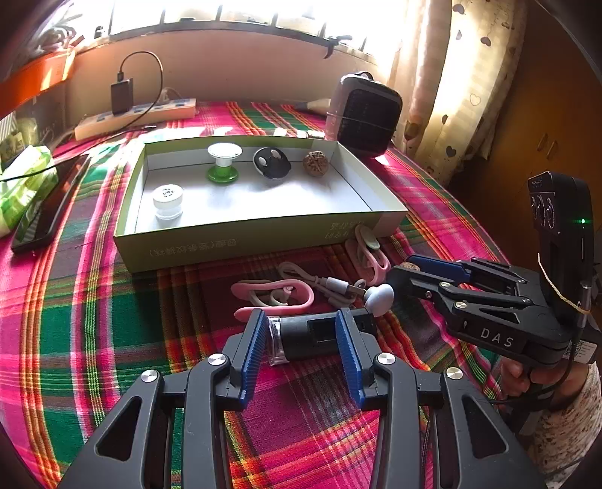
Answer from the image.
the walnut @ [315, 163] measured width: 3.1 centimeters
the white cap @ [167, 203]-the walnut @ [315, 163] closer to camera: The white cap
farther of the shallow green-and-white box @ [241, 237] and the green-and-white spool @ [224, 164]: The green-and-white spool
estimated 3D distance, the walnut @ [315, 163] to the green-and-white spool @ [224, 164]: 10.3 centimeters
